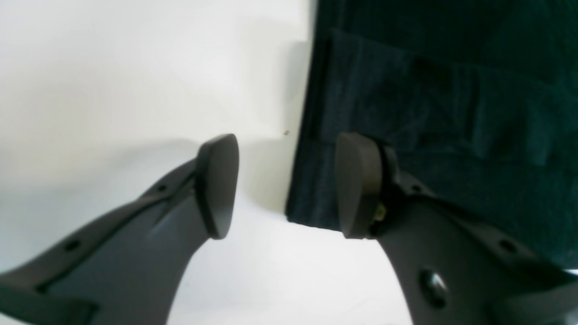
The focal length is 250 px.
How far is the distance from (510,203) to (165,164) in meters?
0.207

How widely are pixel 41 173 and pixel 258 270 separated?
0.447 feet

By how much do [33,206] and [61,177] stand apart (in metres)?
0.022

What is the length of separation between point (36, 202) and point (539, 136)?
0.991 feet

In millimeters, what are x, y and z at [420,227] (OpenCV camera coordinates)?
(37, 18, 71)

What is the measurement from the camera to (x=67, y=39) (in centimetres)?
14.7

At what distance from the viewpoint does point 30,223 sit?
13.5 centimetres

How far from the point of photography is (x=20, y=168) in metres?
0.138

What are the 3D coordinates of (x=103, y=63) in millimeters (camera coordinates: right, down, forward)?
(-115, -61, 146)

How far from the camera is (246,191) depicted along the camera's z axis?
0.463 feet

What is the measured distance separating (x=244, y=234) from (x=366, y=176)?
85 mm

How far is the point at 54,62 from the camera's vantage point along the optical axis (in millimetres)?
145

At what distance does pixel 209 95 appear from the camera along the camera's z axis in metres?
0.147

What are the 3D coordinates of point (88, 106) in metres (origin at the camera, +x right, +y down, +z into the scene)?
(-0.121, -0.035, 0.143)

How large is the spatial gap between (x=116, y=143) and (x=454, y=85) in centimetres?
20.6

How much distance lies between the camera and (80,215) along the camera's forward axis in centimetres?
13.7

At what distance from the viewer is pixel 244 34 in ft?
0.496

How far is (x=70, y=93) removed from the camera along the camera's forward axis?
144mm
